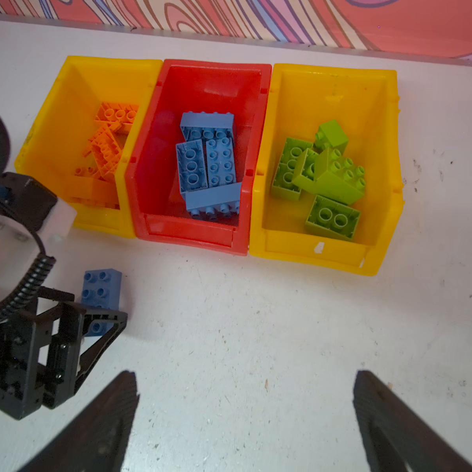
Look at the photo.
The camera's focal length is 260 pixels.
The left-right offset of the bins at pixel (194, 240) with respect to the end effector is 5 centimeters left.
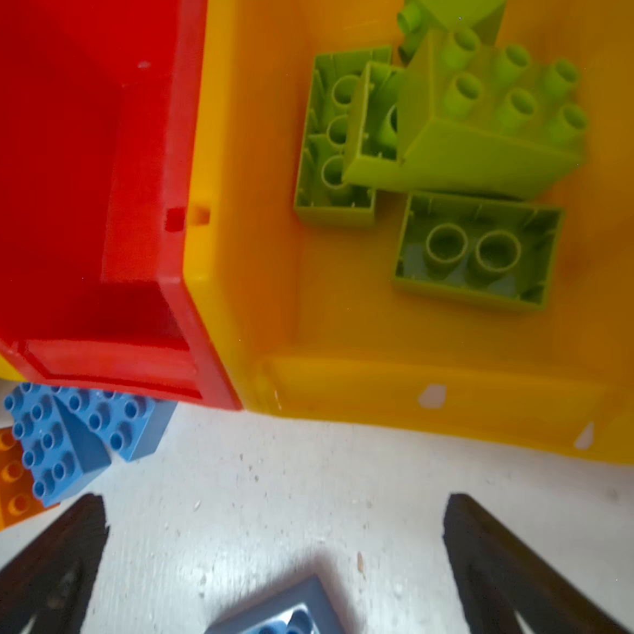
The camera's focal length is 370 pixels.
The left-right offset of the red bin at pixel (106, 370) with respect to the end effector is 8 centimeters left.
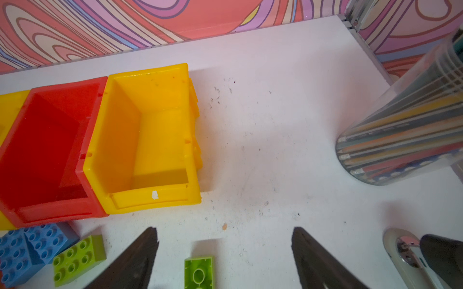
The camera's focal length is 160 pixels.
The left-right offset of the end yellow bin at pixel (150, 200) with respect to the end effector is 10 centimeters left.
